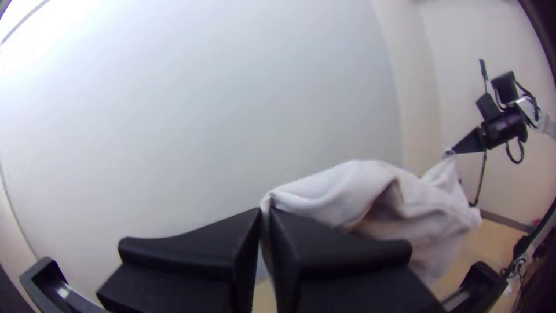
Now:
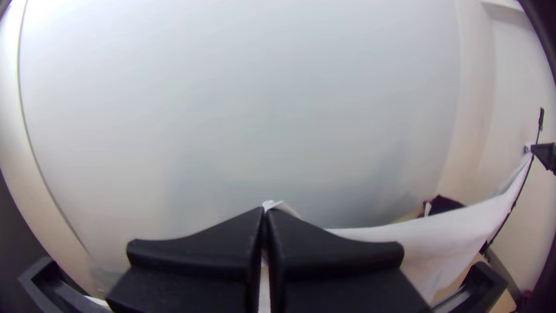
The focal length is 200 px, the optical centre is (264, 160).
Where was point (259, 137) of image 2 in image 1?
[212, 171]
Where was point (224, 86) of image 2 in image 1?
[174, 132]
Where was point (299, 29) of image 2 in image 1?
[227, 70]
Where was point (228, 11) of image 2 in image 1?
[167, 67]
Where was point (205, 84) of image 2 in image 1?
[158, 133]
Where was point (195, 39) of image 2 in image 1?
[144, 95]
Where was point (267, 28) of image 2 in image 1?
[201, 76]
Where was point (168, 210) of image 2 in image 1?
hidden
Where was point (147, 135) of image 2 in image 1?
[116, 186]
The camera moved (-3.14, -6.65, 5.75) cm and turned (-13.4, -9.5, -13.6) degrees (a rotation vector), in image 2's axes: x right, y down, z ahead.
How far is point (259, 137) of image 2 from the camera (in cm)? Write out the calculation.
Match in image 1: (212, 171)
Lens distortion: small
With the camera's turn undone = (212, 171) rotated by (13.4, 9.5, 13.6) degrees = (250, 116)
Disparity in y = 116 - 137 = -21 px
Pixels from centre = 116 - 160 = -44 px
Depth = (focal length * move down - pixels from centre * move ahead) / disparity = (200 * (-6.65) - (-44) * 5.75) / (-21) = (-1330 - (-253)) / (-21) = -1077 / (-21) = 51.3 cm
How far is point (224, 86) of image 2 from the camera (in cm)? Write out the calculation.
Match in image 1: (174, 132)
Lens distortion: too large to triangulate
Depth ~ 44.1 cm
